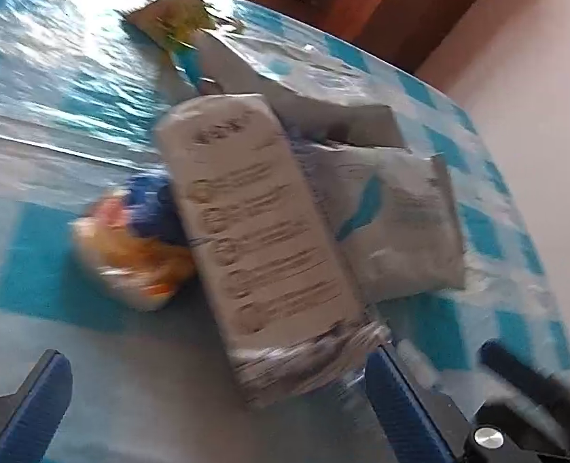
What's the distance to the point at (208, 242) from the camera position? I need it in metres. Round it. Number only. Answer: 0.16
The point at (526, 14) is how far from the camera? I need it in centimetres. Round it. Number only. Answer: 106
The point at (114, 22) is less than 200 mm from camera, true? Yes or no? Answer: no
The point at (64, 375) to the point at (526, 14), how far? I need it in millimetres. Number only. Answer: 1498
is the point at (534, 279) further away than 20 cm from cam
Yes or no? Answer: yes
